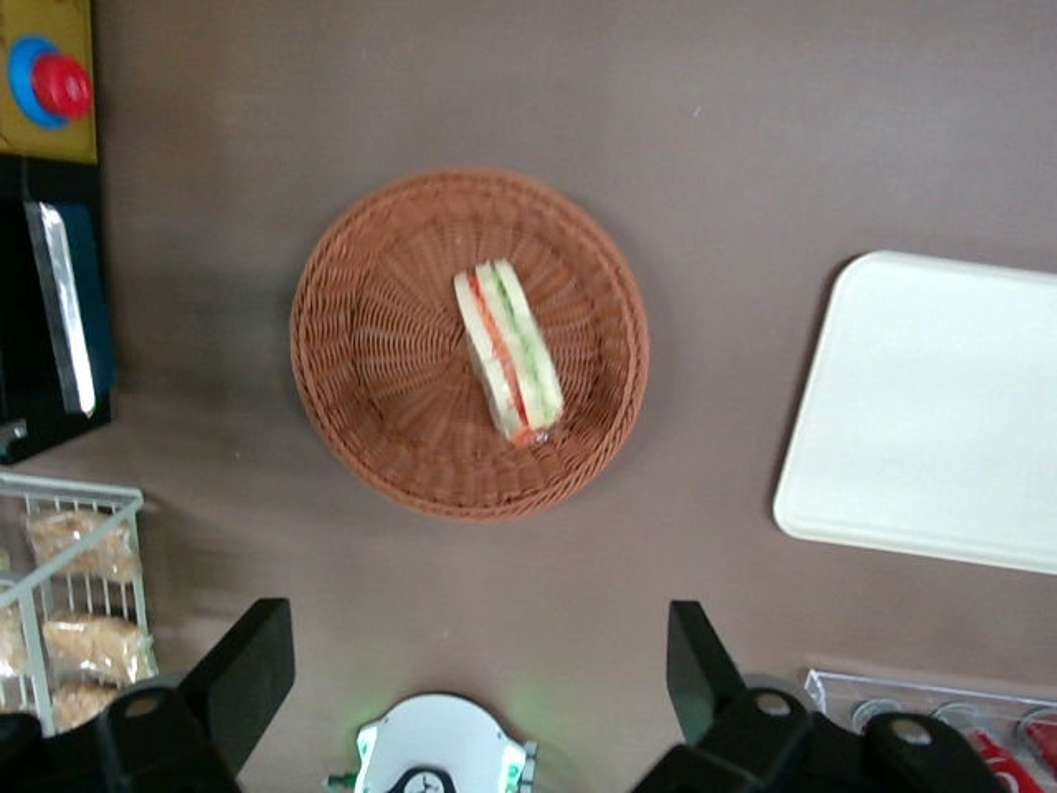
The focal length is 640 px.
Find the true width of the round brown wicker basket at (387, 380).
11.4 inches, roughly.
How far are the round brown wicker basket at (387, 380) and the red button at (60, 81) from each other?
~12.4 inches
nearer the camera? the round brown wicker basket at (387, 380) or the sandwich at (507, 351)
The sandwich is the nearer one.
